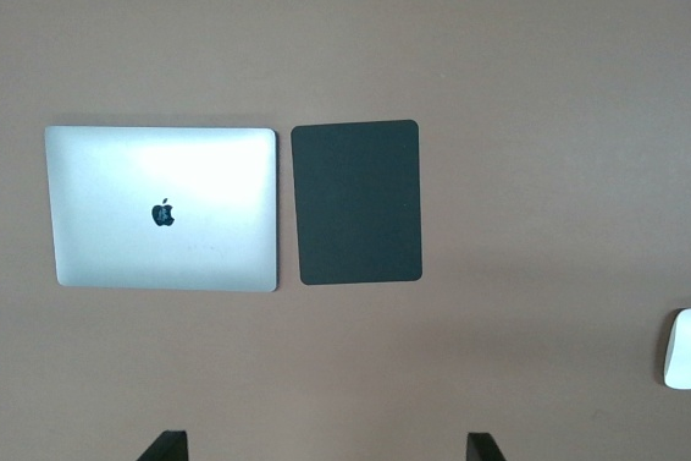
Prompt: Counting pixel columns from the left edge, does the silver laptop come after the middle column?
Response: no

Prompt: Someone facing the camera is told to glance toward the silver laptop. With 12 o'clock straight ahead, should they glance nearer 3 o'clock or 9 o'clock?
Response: 3 o'clock

